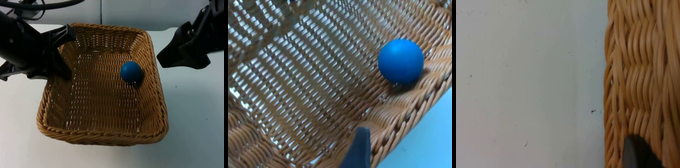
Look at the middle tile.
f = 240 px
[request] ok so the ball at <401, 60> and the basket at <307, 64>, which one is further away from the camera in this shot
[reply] The basket
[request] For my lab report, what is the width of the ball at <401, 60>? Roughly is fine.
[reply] 5 centimeters
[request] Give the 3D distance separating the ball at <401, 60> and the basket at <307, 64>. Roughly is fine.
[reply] 10 centimeters
